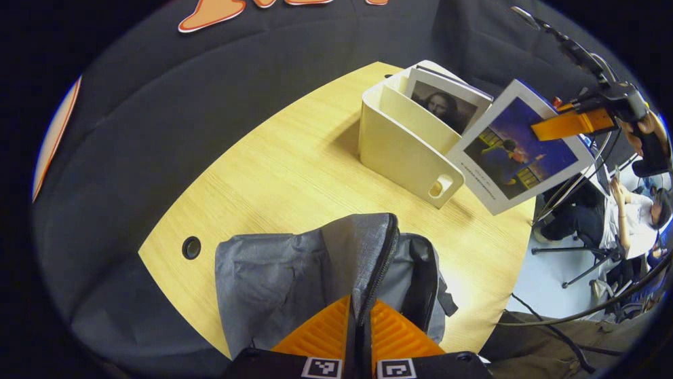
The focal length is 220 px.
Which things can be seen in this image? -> The image shows a wooden table, a cream-coloured file box, picture cards, a grey fabric bag, orange gripper fingers, dark cloth and a seated person in the background.
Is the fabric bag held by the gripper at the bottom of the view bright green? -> No, the fabric bag is grey rather than bright green.
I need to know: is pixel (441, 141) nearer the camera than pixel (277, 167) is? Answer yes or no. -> Yes
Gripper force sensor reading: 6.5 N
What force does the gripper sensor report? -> The gripper sensor reports a force of 6.5 N.
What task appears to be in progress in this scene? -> Moving picture cards between containers.
